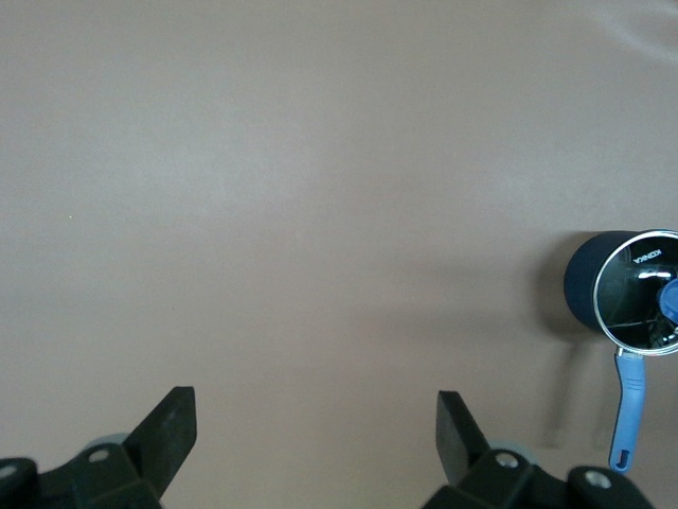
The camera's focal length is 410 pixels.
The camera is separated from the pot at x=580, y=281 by 588 mm.
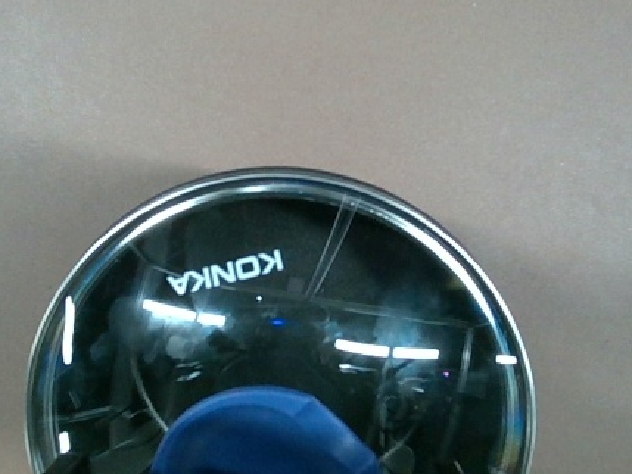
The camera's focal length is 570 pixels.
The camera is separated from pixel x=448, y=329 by 197 mm.
